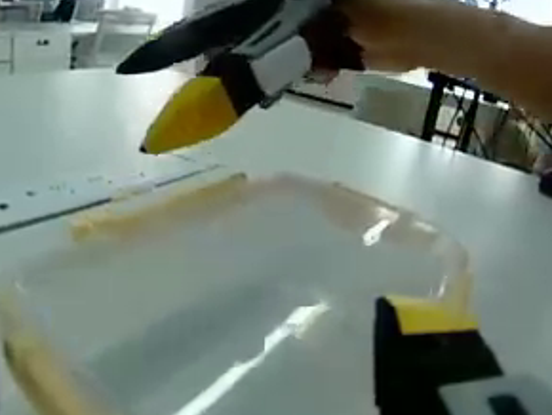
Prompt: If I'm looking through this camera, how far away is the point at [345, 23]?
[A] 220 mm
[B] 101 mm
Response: [A] 220 mm

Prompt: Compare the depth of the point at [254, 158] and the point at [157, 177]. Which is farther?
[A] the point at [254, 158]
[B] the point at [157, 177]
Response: [A] the point at [254, 158]

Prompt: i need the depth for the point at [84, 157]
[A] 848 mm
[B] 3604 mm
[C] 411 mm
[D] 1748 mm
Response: [C] 411 mm

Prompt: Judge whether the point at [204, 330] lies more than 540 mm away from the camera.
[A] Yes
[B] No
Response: [B] No

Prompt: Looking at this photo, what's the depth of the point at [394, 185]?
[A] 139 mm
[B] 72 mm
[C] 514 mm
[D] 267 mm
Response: [C] 514 mm

